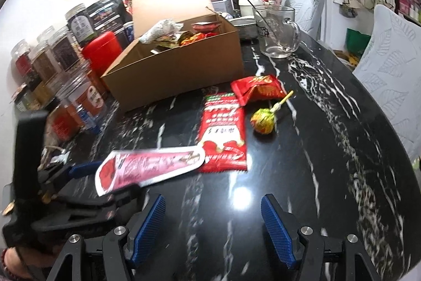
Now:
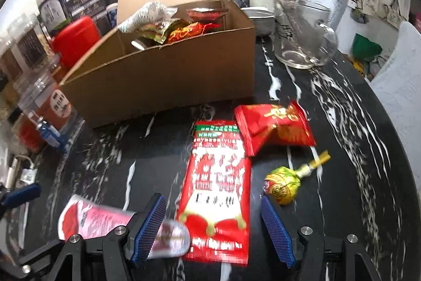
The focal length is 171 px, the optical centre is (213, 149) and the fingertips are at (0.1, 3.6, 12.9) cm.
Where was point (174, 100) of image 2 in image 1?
[189, 84]
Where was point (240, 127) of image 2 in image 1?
[235, 92]
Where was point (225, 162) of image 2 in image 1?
[227, 111]
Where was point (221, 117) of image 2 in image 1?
[223, 91]
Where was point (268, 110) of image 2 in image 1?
[251, 79]
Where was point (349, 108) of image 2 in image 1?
[320, 78]
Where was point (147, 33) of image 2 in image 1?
[163, 43]
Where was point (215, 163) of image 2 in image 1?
[220, 112]
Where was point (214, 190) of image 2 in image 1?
[221, 125]
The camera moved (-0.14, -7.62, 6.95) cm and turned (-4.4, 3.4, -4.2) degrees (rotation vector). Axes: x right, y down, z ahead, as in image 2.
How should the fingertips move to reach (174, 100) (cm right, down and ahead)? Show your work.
In image 1: (189, 84)
Lens distortion: too large to triangulate
Depth ≈ 18.6 cm
Right of the camera ≈ -4.5 cm
Down from the camera ≈ -5.7 cm
From the fingertips = (right, down, depth) − fingertips = (-4.5, -5.7, 18.6) − (0.1, 3.6, 12.9) = (-4.6, -9.3, 5.7) cm
Between the fingers? no
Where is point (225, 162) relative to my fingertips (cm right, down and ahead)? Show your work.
In image 1: (227, 111)
Lens distortion: small
With the camera's turn undone = (227, 111) rotated by (4.4, -3.4, 4.2) degrees = (220, 98)
Parallax in y = 98 − 162 = -64 px
Pixels from centre = 98 − 149 = -51 px
Depth = (focal length × move down − pixels from centre × move ahead) / parallax = (171 × (-7.62) − (-51) × 6.95) / (-64) = (-1303.02 − (-354.45)) / (-64) = -948.57 / (-64) = 14.8 cm
Right of the camera = (x − centre x) × depth / focal length = (225 − 213) × 14.8 / 171 = 1.0 cm
Down from the camera = (y − centre y) × depth / focal length = (162 − 149) × 14.8 / 171 = 1.1 cm
From the fingertips = (right, down, depth) − fingertips = (1.0, 1.1, 14.8) − (0.1, 3.6, 12.9) = (0.9, -2.5, 1.9) cm
Between the fingers? no
